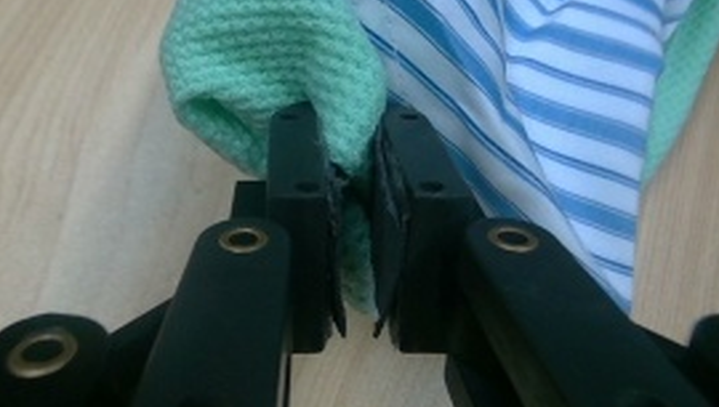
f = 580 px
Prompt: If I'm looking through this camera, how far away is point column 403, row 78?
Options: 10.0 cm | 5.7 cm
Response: 10.0 cm

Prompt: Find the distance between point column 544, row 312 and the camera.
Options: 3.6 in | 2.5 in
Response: 2.5 in

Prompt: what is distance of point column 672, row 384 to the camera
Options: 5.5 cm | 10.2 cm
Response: 5.5 cm

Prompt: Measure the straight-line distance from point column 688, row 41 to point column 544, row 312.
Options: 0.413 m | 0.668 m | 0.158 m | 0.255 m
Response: 0.158 m

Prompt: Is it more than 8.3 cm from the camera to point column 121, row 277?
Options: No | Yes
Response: Yes

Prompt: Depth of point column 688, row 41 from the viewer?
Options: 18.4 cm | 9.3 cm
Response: 18.4 cm

